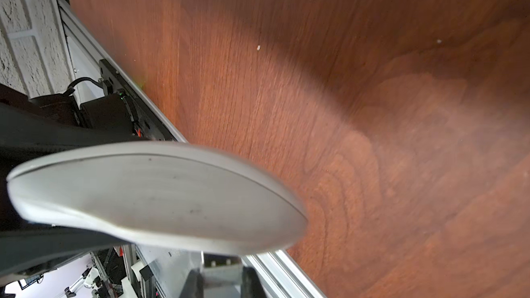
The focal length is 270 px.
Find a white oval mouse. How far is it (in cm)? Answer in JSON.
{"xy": [170, 194], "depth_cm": 8.2}
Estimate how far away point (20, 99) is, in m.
0.128
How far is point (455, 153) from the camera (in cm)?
11.8
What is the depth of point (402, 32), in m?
0.118
